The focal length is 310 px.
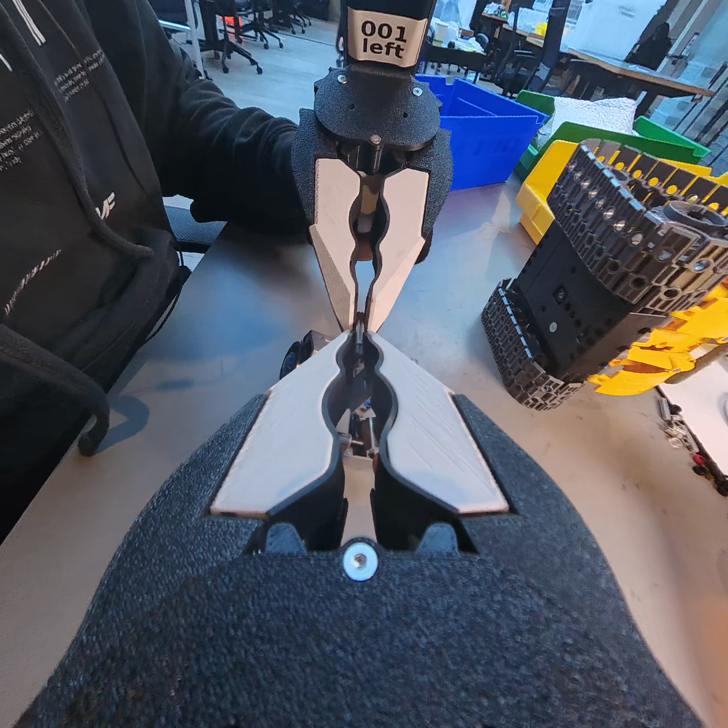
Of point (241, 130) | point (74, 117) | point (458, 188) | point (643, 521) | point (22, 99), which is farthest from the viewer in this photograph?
point (458, 188)

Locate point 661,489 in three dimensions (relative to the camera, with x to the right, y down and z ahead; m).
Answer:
(0.214, 0.090, 0.220)

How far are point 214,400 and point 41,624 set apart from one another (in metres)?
0.122

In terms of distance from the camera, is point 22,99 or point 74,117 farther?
point 74,117

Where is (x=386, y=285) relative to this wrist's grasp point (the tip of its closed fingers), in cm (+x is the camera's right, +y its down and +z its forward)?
(1.2, -2.6, 0.6)

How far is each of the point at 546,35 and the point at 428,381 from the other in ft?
12.734

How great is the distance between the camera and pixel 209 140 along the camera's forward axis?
25.9 cm

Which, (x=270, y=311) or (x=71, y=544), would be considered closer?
(x=71, y=544)

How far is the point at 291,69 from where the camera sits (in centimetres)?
377.7

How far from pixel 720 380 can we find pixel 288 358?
1.356 ft

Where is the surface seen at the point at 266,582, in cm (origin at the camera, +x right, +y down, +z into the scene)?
(-1.6, 3.5, 4.9)

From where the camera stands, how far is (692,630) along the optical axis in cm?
16.9

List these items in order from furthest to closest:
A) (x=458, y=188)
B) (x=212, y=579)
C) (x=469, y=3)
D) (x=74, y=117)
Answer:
(x=469, y=3)
(x=458, y=188)
(x=74, y=117)
(x=212, y=579)

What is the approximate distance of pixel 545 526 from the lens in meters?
0.061

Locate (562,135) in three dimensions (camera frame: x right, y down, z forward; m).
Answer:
(0.323, -0.373, 0.498)

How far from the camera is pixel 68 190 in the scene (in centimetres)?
16.5

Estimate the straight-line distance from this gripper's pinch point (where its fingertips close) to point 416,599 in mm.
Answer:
117

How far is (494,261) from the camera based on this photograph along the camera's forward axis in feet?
1.259

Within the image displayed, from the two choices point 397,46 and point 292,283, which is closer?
point 397,46

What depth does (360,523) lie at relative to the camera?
17.6cm

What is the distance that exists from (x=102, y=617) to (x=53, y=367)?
147 mm

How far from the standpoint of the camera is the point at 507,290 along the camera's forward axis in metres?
0.303

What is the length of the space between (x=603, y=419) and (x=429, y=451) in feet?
0.834

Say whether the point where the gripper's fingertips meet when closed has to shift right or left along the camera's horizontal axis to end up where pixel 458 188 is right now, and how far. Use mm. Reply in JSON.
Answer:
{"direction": "right", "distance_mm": 159}

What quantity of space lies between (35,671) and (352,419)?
0.546 ft

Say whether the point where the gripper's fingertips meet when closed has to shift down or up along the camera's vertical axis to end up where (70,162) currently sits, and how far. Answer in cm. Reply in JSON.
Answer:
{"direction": "up", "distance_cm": 9.2}

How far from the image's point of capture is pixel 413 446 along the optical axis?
0.255 feet
